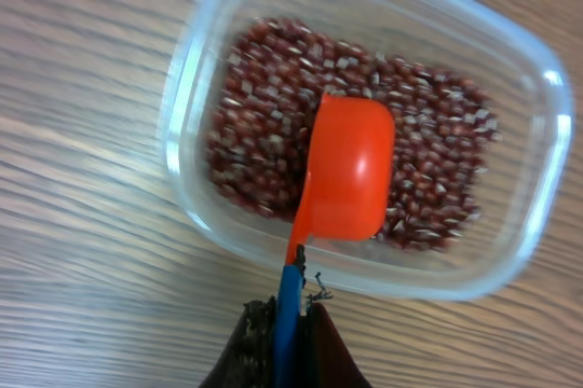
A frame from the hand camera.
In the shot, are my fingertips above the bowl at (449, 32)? no
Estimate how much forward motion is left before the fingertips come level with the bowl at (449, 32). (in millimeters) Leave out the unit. 160
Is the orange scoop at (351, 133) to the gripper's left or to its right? right
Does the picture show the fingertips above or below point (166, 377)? above
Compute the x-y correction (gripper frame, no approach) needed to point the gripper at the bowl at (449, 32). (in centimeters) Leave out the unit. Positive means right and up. [9.1, 7.2]
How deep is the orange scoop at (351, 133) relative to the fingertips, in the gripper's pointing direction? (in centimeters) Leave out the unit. 6.6
